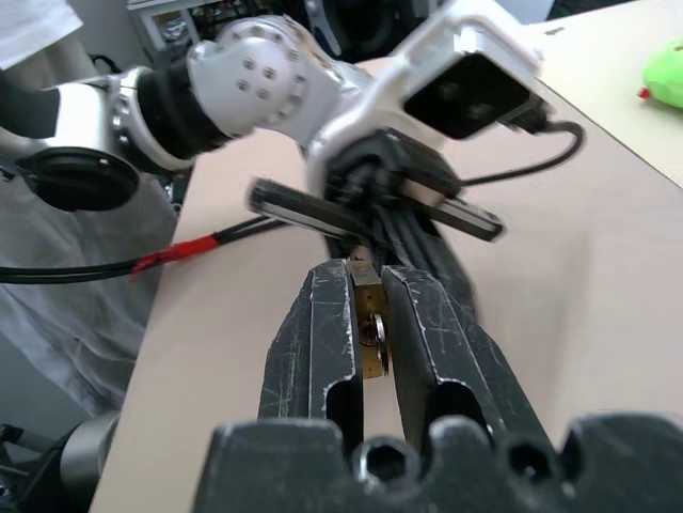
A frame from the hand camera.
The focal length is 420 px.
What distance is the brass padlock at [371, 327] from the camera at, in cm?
9.1
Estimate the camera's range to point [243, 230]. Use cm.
34.3
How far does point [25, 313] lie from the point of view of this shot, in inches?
24.2
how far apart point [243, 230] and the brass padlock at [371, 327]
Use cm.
26.7
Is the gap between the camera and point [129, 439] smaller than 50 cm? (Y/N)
Y.
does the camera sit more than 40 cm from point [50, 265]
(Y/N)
Y.
